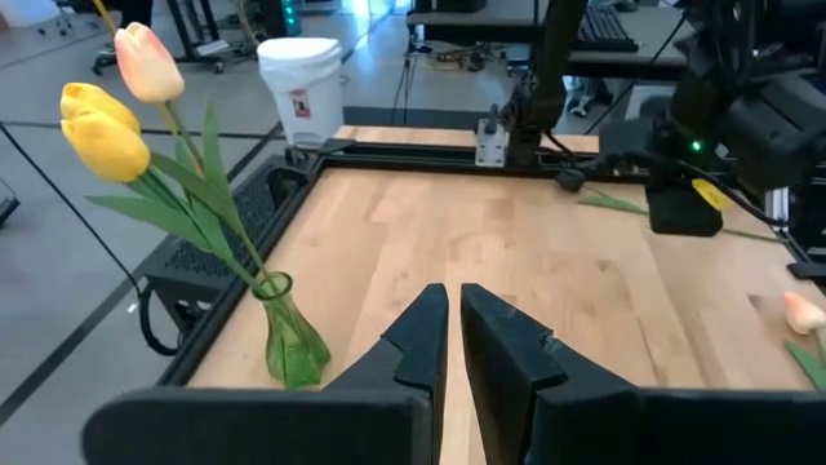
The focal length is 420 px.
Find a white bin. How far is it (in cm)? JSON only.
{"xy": [300, 60], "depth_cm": 234.4}
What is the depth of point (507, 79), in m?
3.60
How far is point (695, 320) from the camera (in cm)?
48.8
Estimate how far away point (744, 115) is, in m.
0.33
